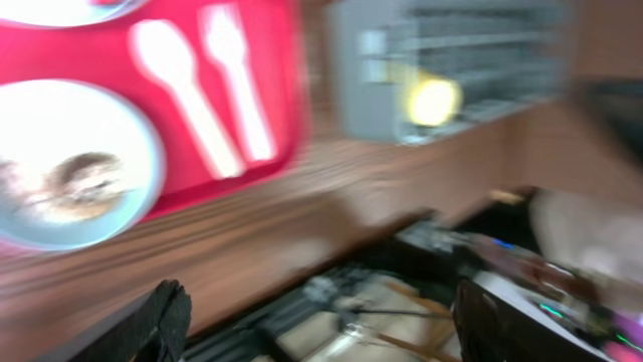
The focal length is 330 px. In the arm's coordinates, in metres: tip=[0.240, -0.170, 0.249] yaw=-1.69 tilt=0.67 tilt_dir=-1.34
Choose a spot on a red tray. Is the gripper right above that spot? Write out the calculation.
Red tray: at (81, 53)
Spot straight below the gripper: (157, 168)
Error right in the picture ≈ -0.040 m
Error up in the picture ≈ 0.091 m
Picture right, in the arm's axes = (cos(yaw), sin(yaw)) = (cos(-1.69), sin(-1.69)) = (-0.119, -0.993)
Picture up, in the arm's axes = (-sin(yaw), cos(yaw)) = (0.993, -0.119)
Move = error right × picture right + error up × picture up = -0.040 × (-0.119, -0.993) + 0.091 × (0.993, -0.119) = (0.095, 0.029) m
Goal = tip + move = (0.240, -0.170) + (0.095, 0.029) = (0.335, -0.141) m
Length of the move = √(0.095² + 0.029²) = 0.099 m
Lined up (within 0.02 m)? 0.099 ≥ 0.02, so no
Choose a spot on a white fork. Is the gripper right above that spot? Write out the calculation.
White fork: at (224, 38)
Spot straight below the gripper: (157, 168)
Error right in the picture ≈ 0.075 m
Error up in the picture ≈ 0.114 m
Picture right, in the arm's axes = (cos(yaw), sin(yaw)) = (cos(-1.69), sin(-1.69)) = (-0.119, -0.993)
Picture up, in the arm's axes = (-sin(yaw), cos(yaw)) = (0.993, -0.119)
Move = error right × picture right + error up × picture up = 0.075 × (-0.119, -0.993) + 0.114 × (0.993, -0.119) = (0.104, -0.088) m
Goal = tip + move = (0.240, -0.170) + (0.104, -0.088) = (0.344, -0.258) m
Length of the move = √(0.104² + (-0.088)²) = 0.136 m
Lined up (within 0.02 m)? 0.136 ≥ 0.02, so no
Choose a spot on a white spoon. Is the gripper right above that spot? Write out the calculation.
White spoon: at (162, 50)
Spot straight below the gripper: (157, 168)
Error right in the picture ≈ 0.017 m
Error up in the picture ≈ 0.098 m
Picture right, in the arm's axes = (cos(yaw), sin(yaw)) = (cos(-1.69), sin(-1.69)) = (-0.119, -0.993)
Picture up, in the arm's axes = (-sin(yaw), cos(yaw)) = (0.993, -0.119)
Move = error right × picture right + error up × picture up = 0.017 × (-0.119, -0.993) + 0.098 × (0.993, -0.119) = (0.095, -0.029) m
Goal = tip + move = (0.240, -0.170) + (0.095, -0.029) = (0.335, -0.199) m
Length of the move = √(0.095² + (-0.029)²) = 0.099 m
Lined up (within 0.02 m)? 0.099 ≥ 0.02, so no
